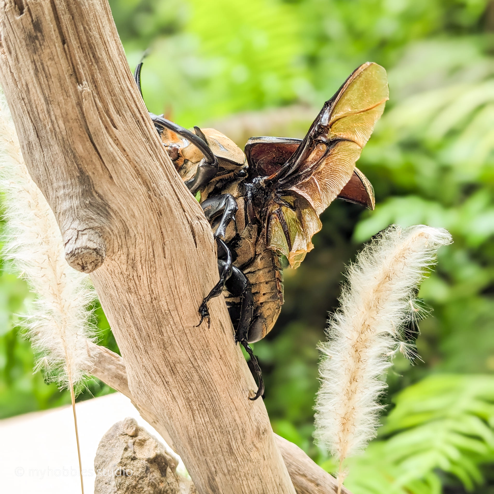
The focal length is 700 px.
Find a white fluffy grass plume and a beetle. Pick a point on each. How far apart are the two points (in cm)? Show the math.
White fluffy grass plume: pixel (370, 334), depth: about 22.8 cm
Beetle: pixel (275, 195), depth: about 23.2 cm
Gap in the image plane: about 5.5 cm
Depth gap = 23.2 - 22.8 = 0.4 cm
Straight-line distance = sqrt(gap in the image plane^2 + depth gap^2) = sqrt(5.5^2 + 0.4^2) = 5.5 cm
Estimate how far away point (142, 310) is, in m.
0.21
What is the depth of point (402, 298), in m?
0.23
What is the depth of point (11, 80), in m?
0.19
